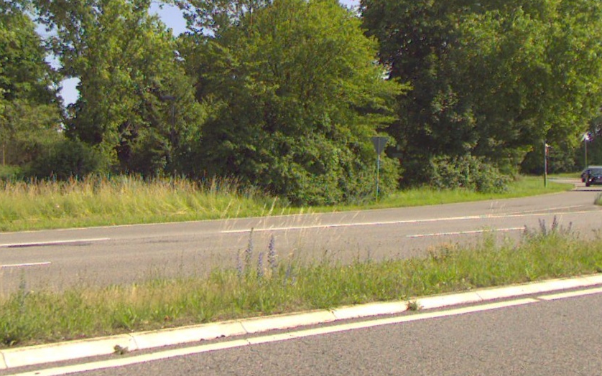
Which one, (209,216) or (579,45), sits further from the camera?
(579,45)

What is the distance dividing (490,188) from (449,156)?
2.62 meters

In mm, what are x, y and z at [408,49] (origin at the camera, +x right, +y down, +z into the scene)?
(6937, -8877, 48684)

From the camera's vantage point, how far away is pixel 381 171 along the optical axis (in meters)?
32.1

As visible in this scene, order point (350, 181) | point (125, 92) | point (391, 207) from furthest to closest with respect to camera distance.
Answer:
point (125, 92)
point (350, 181)
point (391, 207)

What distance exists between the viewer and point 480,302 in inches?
295

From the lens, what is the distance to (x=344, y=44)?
2808cm

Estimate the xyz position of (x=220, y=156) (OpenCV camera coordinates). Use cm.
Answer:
(-311, -119, 2735)

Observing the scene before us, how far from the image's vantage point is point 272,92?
87.6ft

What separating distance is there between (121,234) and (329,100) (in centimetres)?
1547

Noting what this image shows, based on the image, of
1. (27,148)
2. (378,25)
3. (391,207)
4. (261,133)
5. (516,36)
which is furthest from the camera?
(378,25)

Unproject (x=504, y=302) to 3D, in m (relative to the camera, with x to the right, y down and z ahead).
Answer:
(1.96, 1.08, 7.61)

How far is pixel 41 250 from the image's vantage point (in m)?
11.6

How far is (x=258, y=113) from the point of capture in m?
28.9

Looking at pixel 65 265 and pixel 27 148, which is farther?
pixel 27 148

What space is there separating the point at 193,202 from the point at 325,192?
680cm

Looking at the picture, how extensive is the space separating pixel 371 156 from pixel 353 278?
24.6 meters

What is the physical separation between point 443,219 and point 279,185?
940 centimetres

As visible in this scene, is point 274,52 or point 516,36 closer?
point 274,52

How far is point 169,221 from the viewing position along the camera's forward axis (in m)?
18.7

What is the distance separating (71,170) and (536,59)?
2609 cm

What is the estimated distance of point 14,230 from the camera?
15748 mm

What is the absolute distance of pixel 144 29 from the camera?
3585cm
